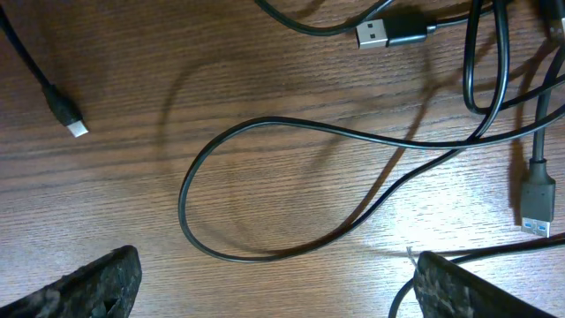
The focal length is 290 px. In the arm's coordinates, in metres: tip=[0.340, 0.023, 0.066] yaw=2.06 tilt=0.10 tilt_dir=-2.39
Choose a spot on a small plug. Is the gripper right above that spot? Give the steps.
Small plug: pixel (64, 109)
Spot straight below the gripper: (283, 176)
Offset right in the picture ≈ -0.116 m
Offset up in the picture ≈ 0.039 m
Picture right, in the arm's axes = (cos(yaw), sin(yaw)) = (cos(2.06), sin(2.06)) = (-0.470, 0.883)
Picture up, in the arm's axes = (-sin(yaw), cos(yaw)) = (-0.883, -0.470)
Move = offset right * picture right + offset up * picture up = -0.116 * (-0.470, 0.883) + 0.039 * (-0.883, -0.470) = (0.020, -0.121) m
Goal = tip + move = (0.340, 0.023) + (0.020, -0.121) = (0.360, -0.098) m
Distance to move = sqrt(0.020^2 + (-0.121)^2) = 0.123 m
Lined up (within 0.02 m)? 0.123 >= 0.02, so no
